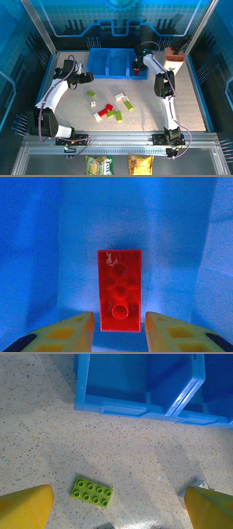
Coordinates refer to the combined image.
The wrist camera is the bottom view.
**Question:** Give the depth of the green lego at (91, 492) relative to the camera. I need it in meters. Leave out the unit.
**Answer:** 0.225

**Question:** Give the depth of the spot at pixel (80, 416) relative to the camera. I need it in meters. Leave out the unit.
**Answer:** 0.241

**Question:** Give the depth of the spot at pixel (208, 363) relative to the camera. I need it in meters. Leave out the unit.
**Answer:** 0.326

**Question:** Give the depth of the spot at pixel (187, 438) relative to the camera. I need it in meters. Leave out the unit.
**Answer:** 0.312

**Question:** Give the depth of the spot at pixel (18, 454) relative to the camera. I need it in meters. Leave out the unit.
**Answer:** 0.206

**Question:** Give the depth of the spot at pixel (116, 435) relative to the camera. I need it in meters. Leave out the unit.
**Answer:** 0.259

